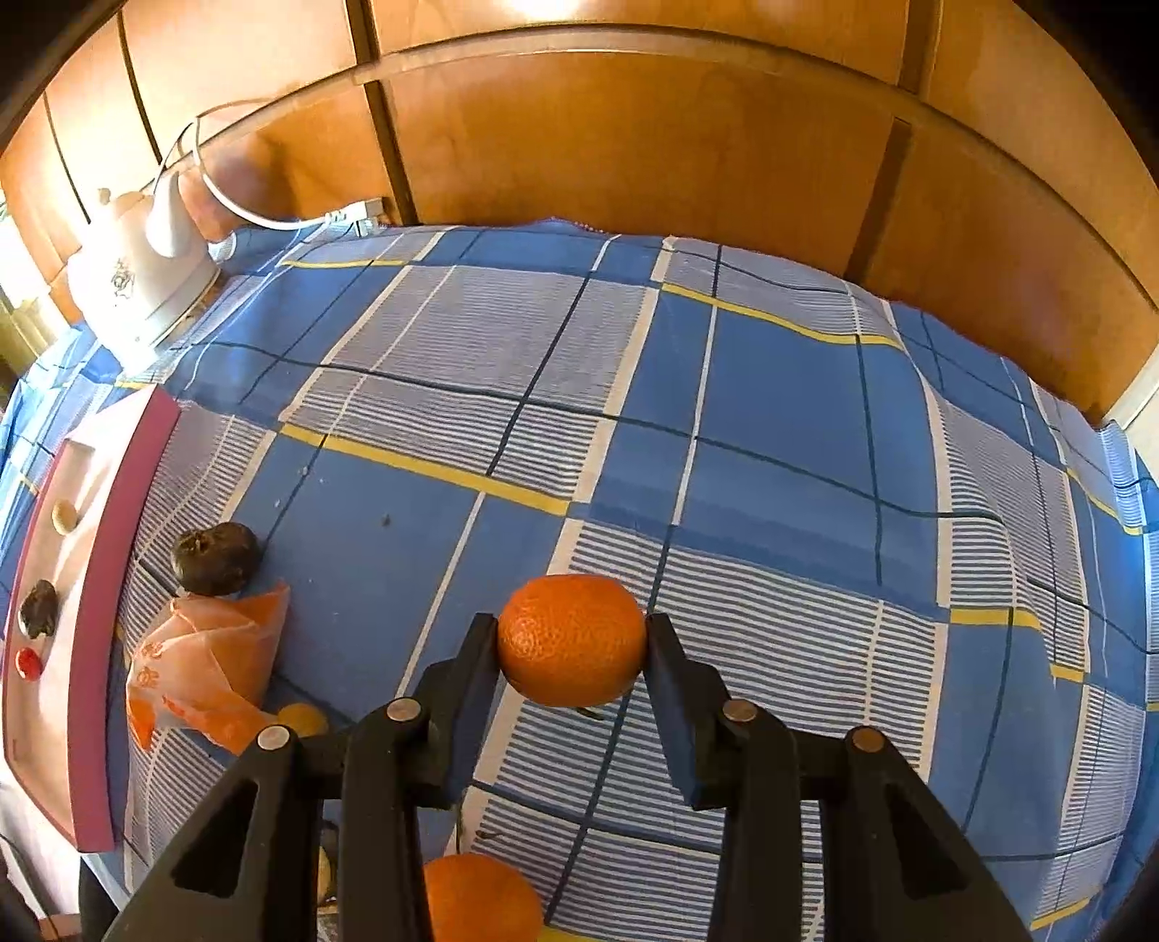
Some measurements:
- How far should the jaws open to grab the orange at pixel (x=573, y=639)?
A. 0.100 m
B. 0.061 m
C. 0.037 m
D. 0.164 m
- C. 0.037 m
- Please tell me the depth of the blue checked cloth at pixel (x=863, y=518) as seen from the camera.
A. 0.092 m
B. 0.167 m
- B. 0.167 m
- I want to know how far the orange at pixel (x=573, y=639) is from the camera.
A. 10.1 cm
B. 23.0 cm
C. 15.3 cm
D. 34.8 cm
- A. 10.1 cm
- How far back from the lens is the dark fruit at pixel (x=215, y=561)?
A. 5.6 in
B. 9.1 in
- A. 5.6 in
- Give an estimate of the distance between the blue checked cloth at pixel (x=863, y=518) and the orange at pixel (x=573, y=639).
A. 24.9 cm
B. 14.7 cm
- B. 14.7 cm
